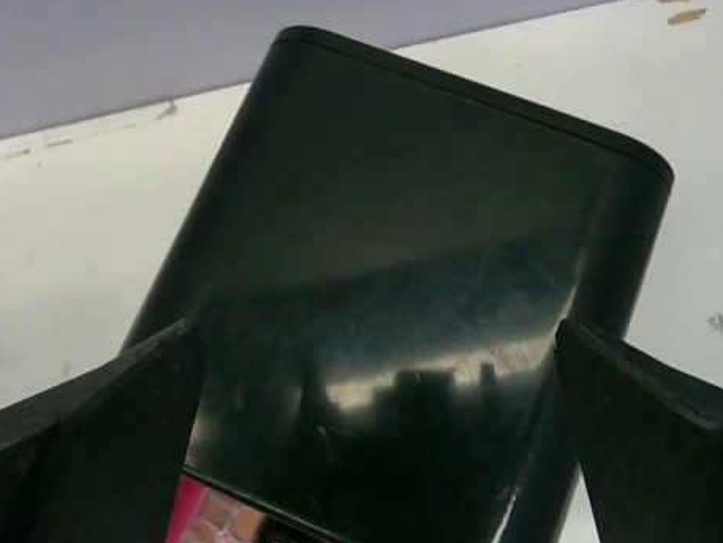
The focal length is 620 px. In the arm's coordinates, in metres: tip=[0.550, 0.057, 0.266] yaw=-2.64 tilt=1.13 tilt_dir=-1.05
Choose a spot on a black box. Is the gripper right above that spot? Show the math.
Black box: pixel (408, 314)
Spot straight below the gripper: (389, 369)
Offset right in the image ~ 0.008 m
Offset up in the image ~ 0.021 m
Image right, in the arm's axes = (cos(yaw), sin(yaw)) = (cos(-2.64), sin(-2.64)) = (-0.877, -0.481)
Image up, in the arm's axes = (-sin(yaw), cos(yaw)) = (0.481, -0.877)
Move = offset right * image right + offset up * image up = 0.008 * (-0.877, -0.481) + 0.021 * (0.481, -0.877) = (0.003, -0.022) m
New position = tip + move = (0.550, 0.057) + (0.003, -0.022) = (0.553, 0.035) m
Distance to move = sqrt(0.003**2 + (-0.022)**2) = 0.022 m
Lined up (within 0.02 m)? 0.022 >= 0.02, so no
